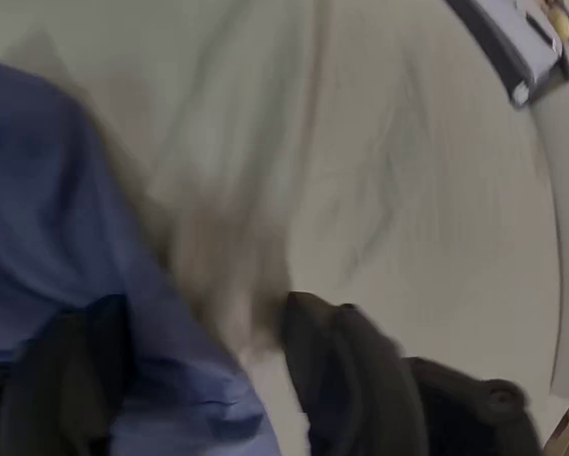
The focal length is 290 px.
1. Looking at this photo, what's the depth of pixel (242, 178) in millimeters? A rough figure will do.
97
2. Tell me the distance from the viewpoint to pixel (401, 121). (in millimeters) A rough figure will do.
121
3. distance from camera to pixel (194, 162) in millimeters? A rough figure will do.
92
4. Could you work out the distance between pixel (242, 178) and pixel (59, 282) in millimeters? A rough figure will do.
76
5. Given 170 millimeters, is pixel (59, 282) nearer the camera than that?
yes
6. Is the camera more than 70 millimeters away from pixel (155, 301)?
yes
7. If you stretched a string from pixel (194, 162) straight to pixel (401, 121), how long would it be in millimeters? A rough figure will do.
93
